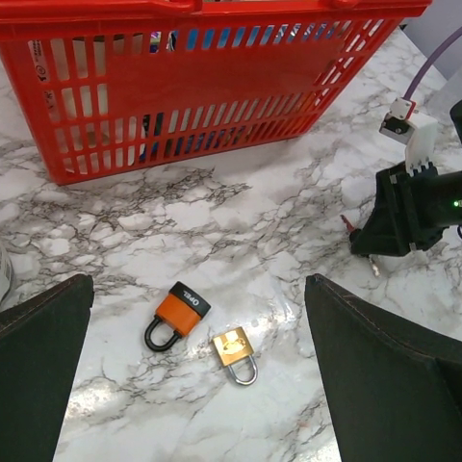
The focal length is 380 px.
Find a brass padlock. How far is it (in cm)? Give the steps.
Location: (233, 346)
Edge pixels: (227, 332), (249, 384)
Span in the image = √((249 − 227)² + (384 − 332)²) = 56 px
Physical span ≈ 5.7 cm
Depth = focal length × physical span ÷ span in the image = 380 × 5.7 ÷ 56 = 38.7 cm
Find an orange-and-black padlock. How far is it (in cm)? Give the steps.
Location: (182, 310)
Edge pixels: (150, 349), (195, 292)
Span in the image = √((195 − 150)² + (349 − 292)²) = 73 px
Physical span ≈ 7.2 cm
Depth = focal length × physical span ÷ span in the image = 380 × 7.2 ÷ 73 = 37.5 cm
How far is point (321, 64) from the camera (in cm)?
42.9
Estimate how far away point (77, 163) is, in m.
0.417
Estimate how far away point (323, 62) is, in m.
0.429
